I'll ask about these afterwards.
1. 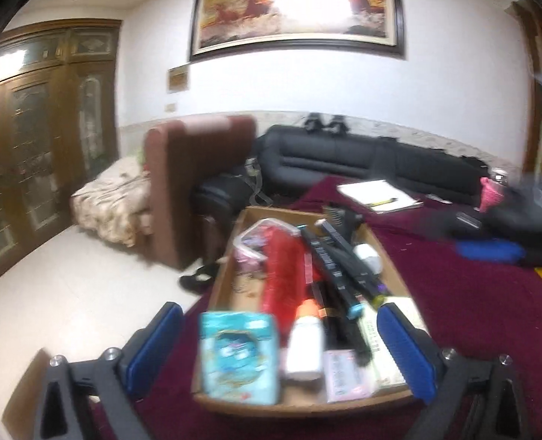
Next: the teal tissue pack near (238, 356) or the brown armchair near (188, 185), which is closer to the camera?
the teal tissue pack
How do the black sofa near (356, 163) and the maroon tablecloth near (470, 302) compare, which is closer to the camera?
the maroon tablecloth
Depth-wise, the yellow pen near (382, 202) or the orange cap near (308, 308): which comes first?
the orange cap
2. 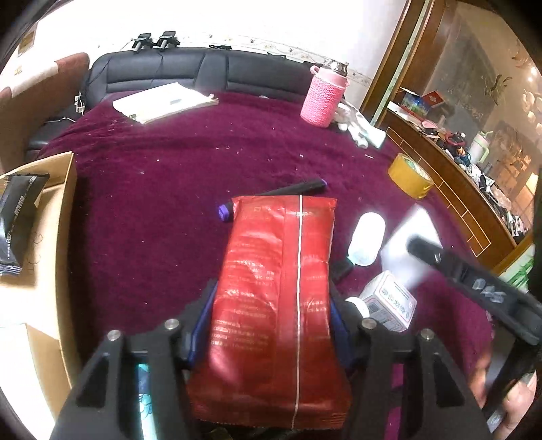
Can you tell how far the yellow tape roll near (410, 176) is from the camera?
35.3 centimeters
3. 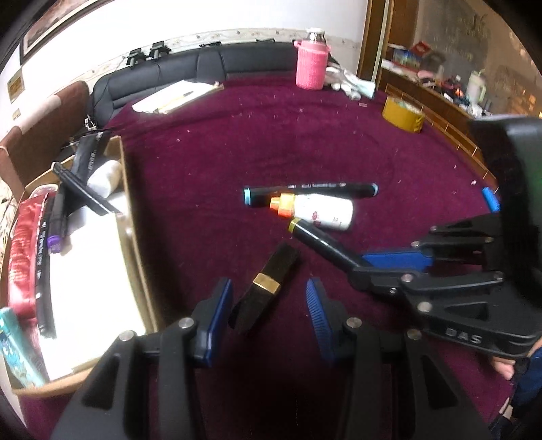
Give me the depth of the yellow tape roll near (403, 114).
35.4 centimeters
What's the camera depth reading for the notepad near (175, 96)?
40.2 centimeters
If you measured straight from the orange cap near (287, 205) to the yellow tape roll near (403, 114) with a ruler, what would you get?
42.0 centimeters
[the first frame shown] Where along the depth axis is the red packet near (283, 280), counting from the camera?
21.2 centimeters
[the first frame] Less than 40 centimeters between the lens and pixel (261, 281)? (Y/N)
Y
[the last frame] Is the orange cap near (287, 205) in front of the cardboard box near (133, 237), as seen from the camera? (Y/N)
N
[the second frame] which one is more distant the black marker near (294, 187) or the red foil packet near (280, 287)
the black marker
